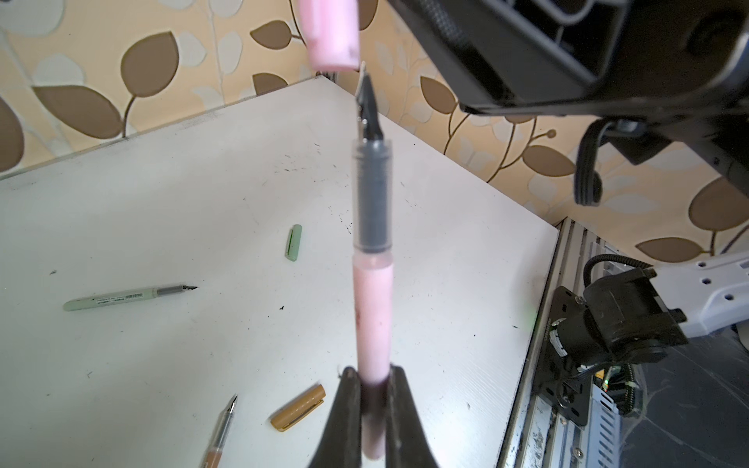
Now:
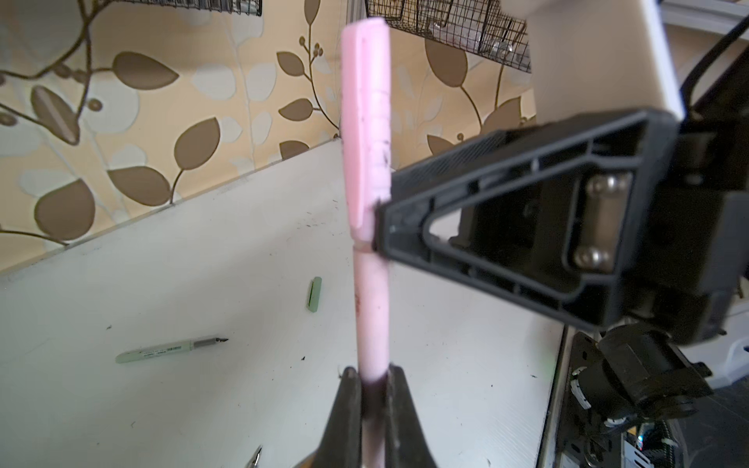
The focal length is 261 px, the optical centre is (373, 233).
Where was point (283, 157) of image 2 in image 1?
[258, 92]
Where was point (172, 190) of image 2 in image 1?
[123, 121]
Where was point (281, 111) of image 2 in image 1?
[253, 34]
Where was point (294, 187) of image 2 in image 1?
[271, 127]
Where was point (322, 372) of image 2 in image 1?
[303, 322]
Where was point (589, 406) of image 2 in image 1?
[565, 354]
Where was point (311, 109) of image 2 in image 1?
[289, 36]
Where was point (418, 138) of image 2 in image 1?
[410, 80]
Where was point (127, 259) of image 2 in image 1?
[71, 197]
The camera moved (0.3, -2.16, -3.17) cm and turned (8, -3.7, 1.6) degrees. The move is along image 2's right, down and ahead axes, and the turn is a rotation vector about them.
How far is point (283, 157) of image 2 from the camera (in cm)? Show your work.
Match in image 1: (258, 92)
Lens distortion: small, but non-square pixels can throw off triangulation
Depth by eye ≈ 70.6 cm
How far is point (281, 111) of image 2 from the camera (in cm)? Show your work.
Match in image 1: (253, 34)
Lens distortion: small, but non-square pixels can throw off triangulation
Depth by eye ≈ 63.7 cm
